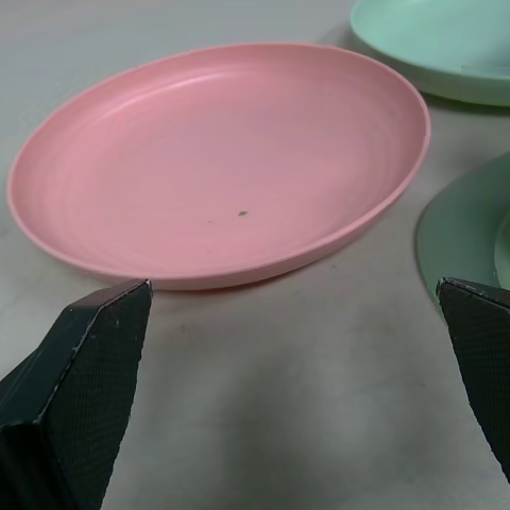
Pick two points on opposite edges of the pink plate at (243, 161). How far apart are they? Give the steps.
Physical size ≈ 17.9 cm
Opposite edges: (13, 216), (430, 117)
Apparent size = √((430 - 13)² + (216 - 117)²) = 429 px
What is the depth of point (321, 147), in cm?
21.7
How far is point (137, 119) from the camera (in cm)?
25.1
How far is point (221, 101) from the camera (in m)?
0.258
